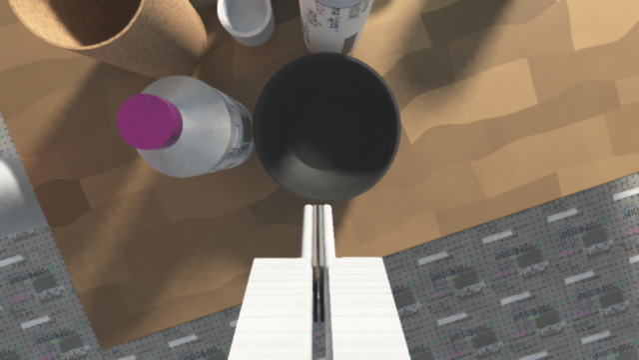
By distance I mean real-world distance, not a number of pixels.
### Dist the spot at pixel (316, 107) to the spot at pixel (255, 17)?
around 3.9 inches

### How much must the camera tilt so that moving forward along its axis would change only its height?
around 5 deg

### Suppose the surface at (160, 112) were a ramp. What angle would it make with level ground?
around 0 deg

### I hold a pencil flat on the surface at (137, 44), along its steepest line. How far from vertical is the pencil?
around 2 deg

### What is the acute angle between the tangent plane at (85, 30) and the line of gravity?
around 2 deg

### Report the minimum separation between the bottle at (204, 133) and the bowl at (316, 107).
around 0.2 inches

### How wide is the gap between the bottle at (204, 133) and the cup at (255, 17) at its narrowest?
around 2.0 inches

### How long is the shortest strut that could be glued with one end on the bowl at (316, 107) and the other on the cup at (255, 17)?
around 1.7 inches

